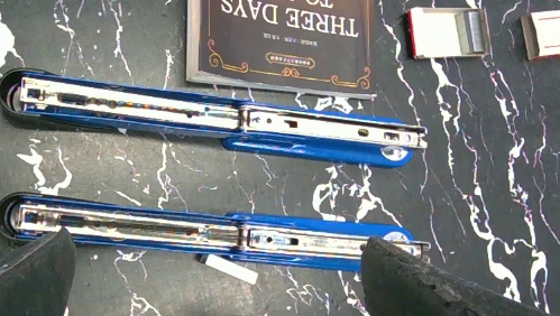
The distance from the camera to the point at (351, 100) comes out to 37.6 cm.
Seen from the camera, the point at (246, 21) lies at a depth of 32.7 cm.
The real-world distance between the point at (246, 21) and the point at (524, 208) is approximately 29.3 cm.
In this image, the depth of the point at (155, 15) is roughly 31.4 cm.
